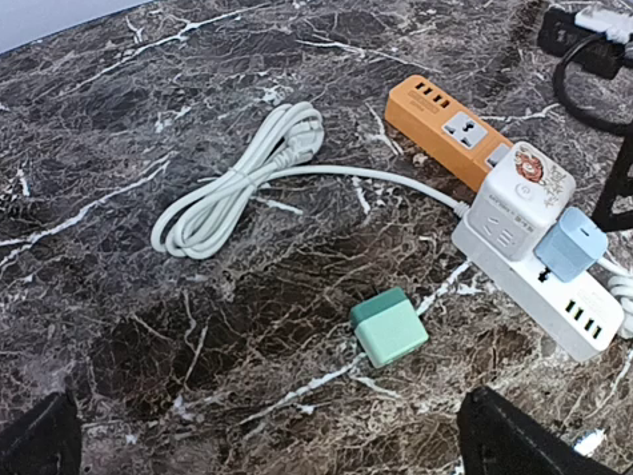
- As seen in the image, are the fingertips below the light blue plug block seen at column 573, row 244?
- Yes.
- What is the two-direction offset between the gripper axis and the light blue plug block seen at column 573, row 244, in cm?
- It's 20.1cm right and 5.5cm down in the gripper's frame.
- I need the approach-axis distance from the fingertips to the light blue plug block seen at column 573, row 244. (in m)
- That'd be 0.153m.
